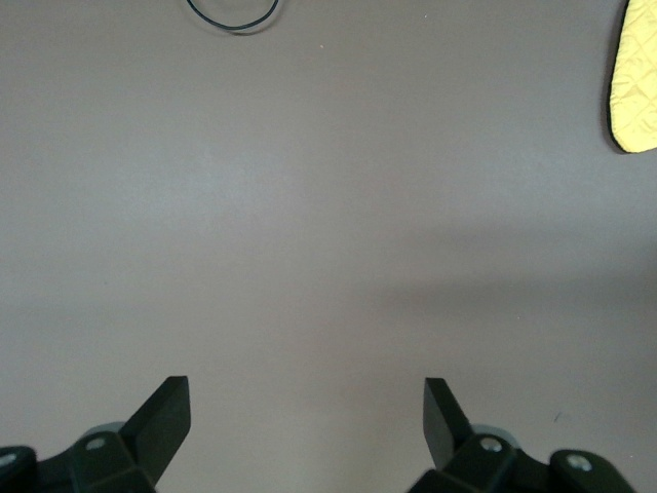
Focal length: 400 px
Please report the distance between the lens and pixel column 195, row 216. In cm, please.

approximately 60.6 centimeters

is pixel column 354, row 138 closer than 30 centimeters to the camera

no

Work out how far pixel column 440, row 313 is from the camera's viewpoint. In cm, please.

approximately 61.7 centimeters

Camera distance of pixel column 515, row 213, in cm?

approximately 59.9 centimeters

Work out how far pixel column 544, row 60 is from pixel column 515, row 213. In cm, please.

approximately 22.4 centimeters

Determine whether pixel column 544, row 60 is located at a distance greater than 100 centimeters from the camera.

no

